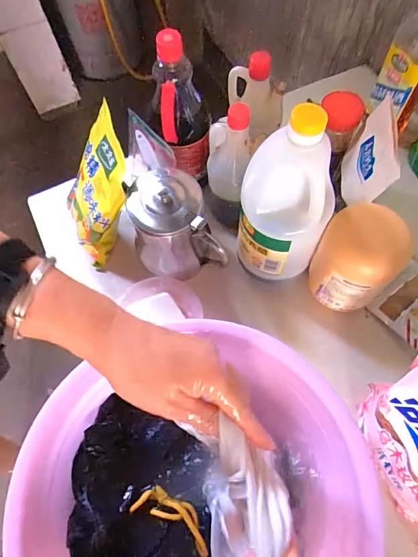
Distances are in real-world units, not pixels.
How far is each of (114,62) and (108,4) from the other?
19.0 cm

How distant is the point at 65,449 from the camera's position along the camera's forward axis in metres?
0.42

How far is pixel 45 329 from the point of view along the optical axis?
0.857 ft

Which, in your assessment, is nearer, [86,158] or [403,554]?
[403,554]

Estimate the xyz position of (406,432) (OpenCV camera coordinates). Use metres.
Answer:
(0.218, 0.170, 0.420)

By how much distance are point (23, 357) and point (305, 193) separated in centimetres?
99.1

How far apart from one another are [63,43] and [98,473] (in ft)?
5.25

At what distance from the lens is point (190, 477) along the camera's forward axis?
0.45 m

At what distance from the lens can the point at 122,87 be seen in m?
1.57

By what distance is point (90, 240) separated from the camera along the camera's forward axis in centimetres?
60.9

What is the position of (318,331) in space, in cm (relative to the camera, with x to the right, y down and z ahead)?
(16.6, 7.9, 57.5)

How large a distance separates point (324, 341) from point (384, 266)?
15.7cm

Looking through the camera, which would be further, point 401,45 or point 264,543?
point 401,45

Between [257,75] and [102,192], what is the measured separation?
0.902 feet

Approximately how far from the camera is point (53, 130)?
150.0 cm

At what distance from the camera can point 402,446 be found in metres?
0.43

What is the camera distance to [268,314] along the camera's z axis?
0.59m

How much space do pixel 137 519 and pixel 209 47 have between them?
1.68 metres

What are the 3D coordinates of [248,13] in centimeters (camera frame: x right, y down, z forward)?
(14.0, -94.5, 135.8)

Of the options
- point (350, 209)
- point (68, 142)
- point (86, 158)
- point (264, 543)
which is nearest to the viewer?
point (264, 543)

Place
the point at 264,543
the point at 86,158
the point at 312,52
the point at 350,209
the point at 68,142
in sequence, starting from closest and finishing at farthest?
the point at 264,543 < the point at 350,209 < the point at 86,158 < the point at 312,52 < the point at 68,142

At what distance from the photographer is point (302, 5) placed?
0.94m

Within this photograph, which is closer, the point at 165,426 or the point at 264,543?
the point at 264,543
